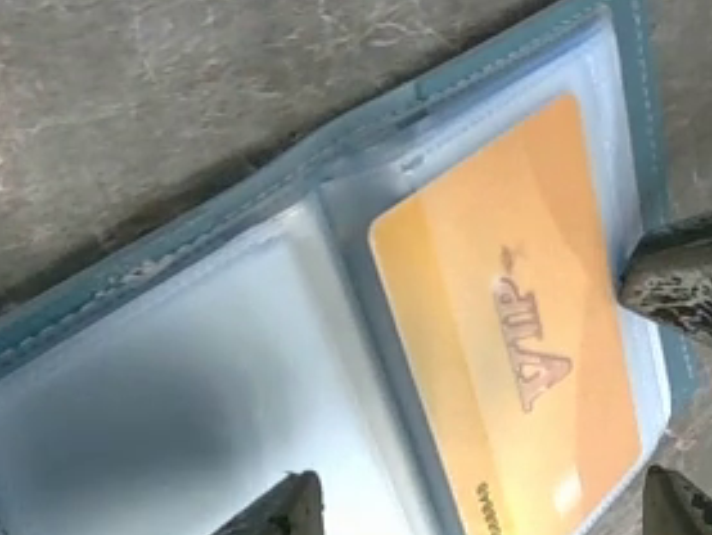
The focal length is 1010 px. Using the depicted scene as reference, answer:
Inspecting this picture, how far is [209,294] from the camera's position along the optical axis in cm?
14.8

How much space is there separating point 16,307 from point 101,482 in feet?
0.09

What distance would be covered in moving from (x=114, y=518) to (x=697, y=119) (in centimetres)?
15.3

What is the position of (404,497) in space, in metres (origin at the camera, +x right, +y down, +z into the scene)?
(0.009, 0.041, 0.176)

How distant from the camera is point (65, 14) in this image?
0.14 metres

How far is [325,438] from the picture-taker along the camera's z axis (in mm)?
166

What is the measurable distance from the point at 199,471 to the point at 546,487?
0.242 ft

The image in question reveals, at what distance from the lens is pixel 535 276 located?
0.595 ft

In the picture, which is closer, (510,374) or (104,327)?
(104,327)

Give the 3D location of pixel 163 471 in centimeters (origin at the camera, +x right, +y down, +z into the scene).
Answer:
(-2.8, 3.0, 14.8)

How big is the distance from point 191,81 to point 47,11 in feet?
0.07

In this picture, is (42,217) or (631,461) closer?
(42,217)

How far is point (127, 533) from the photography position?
0.480ft

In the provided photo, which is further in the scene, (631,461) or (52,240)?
(631,461)

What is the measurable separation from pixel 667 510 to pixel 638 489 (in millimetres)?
121

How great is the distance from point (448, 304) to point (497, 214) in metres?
0.02

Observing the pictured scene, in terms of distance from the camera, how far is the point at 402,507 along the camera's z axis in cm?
17.7

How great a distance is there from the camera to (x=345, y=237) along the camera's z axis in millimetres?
160

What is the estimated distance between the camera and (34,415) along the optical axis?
0.14 meters

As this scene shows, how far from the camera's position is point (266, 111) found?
0.16m

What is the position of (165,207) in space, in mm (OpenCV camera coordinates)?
(-27, -8, 152)

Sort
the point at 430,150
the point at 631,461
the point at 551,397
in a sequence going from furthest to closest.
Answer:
the point at 631,461, the point at 551,397, the point at 430,150

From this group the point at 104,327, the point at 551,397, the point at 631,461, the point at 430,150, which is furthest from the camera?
the point at 631,461
